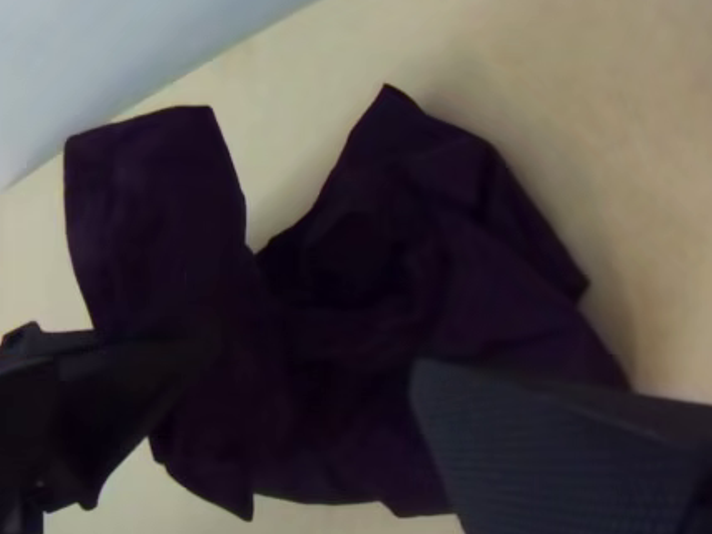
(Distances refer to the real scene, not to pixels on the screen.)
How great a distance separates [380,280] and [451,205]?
0.172 feet

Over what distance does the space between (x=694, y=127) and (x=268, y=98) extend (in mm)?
299

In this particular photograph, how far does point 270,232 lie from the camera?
1.314 feet

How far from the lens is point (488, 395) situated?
0.278 feet

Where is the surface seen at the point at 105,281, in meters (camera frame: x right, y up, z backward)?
(-0.093, -0.006, -0.200)

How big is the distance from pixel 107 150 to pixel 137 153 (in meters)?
0.016

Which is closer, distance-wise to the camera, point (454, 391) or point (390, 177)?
point (454, 391)

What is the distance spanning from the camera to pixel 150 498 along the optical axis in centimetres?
45.6

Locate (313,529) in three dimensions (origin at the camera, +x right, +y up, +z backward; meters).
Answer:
(-0.022, -0.175, -0.351)

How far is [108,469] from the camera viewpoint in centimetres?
18.7

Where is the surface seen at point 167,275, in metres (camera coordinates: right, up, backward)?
(-0.069, -0.003, -0.202)

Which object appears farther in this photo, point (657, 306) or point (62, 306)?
point (62, 306)

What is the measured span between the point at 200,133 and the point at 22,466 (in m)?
0.152

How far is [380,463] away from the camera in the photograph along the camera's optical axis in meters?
0.296

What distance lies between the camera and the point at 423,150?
29.5 centimetres

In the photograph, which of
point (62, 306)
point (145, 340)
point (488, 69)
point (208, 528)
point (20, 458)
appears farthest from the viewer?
point (62, 306)

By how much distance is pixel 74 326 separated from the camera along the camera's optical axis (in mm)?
563

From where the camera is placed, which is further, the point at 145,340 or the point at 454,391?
the point at 145,340

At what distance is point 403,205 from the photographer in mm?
278

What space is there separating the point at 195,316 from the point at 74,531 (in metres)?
0.500

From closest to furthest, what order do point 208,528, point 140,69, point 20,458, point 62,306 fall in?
point 20,458 → point 208,528 → point 140,69 → point 62,306

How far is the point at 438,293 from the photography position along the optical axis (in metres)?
0.271

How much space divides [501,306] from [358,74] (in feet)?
0.626
